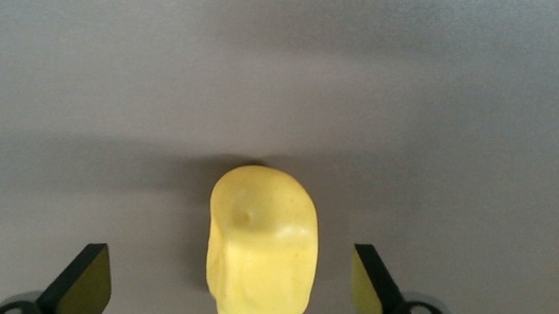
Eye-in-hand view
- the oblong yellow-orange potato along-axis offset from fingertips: 2.9 centimeters
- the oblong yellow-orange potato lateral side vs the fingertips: right
